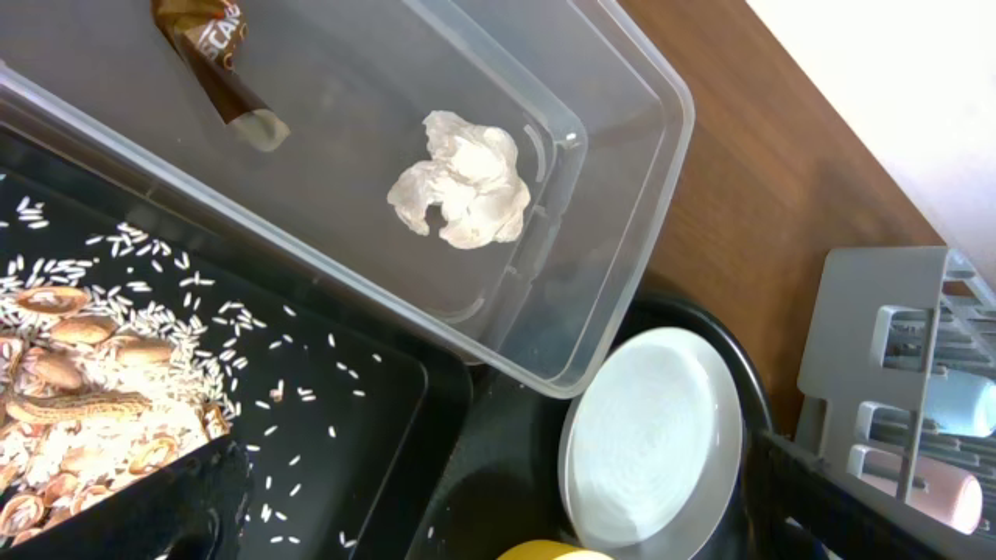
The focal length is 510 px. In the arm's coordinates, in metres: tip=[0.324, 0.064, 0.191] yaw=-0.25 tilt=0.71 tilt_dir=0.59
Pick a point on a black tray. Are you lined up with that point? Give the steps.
Black tray: pixel (364, 473)
Going straight down, the gripper lands at: (309, 358)
Offset right in the picture ≈ 0.032 m
Offset up in the picture ≈ -0.067 m
Picture right, in the arm's axes = (cos(yaw), sin(yaw)) = (cos(-0.25), sin(-0.25)) = (0.969, -0.247)
Picture up, in the arm's axes = (-sin(yaw), cos(yaw)) = (0.247, 0.969)
Move = offset right × picture right + offset up × picture up = 0.032 × (0.969, -0.247) + (-0.067) × (0.247, 0.969) = (0.014, -0.073) m
Target = tip + move = (0.324, 0.064) + (0.014, -0.073) = (0.338, -0.009) m
Length of the move = √(0.014² + (-0.073)²) = 0.074 m
Lined up (within 0.02 m)? 0.074 ≥ 0.02, so no
